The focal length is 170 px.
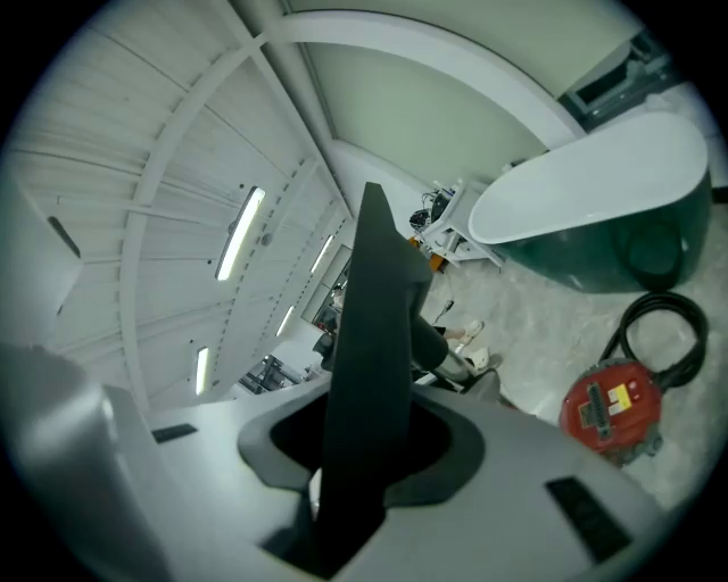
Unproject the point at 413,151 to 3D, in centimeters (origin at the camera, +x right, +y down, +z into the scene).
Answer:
(51.1, -154.7, 151.7)

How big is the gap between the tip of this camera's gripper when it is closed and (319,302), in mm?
5774

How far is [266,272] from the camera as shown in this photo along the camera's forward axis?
3.175 meters

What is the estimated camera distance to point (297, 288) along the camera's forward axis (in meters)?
4.944

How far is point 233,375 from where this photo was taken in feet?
12.602

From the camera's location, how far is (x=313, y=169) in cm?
225.8

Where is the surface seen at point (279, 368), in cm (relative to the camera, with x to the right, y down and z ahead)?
(-355.2, 306.7, 622.5)

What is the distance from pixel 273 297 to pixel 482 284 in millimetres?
4376

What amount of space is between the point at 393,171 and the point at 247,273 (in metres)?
2.734

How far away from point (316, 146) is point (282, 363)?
273.82 inches

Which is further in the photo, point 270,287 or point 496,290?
point 270,287

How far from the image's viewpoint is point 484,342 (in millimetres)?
1170

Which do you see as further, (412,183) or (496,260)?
(412,183)

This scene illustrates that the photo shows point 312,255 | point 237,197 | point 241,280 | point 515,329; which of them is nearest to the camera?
point 515,329

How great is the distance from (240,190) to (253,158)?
39.5cm

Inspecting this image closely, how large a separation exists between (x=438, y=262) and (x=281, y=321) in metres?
4.790

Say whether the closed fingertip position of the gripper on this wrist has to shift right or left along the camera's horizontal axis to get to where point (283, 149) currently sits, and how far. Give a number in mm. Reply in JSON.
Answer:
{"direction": "left", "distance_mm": 1066}

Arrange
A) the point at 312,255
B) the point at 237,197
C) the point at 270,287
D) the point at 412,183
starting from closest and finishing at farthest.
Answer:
the point at 237,197 < the point at 412,183 < the point at 270,287 < the point at 312,255

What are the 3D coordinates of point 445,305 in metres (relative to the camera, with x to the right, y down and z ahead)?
(1.015, 0.149, 2.091)

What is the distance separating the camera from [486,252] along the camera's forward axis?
1.403m

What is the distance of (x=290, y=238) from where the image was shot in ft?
10.836

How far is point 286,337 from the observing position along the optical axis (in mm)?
5957

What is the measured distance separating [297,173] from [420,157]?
184.0 centimetres

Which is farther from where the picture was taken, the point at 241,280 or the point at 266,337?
the point at 266,337

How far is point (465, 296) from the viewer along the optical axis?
176.8cm

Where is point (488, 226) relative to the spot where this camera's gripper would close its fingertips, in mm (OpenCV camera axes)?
(760, -467, 782)

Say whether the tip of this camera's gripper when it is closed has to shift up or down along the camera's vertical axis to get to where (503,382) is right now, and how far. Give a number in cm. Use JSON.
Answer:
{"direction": "down", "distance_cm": 49.0}
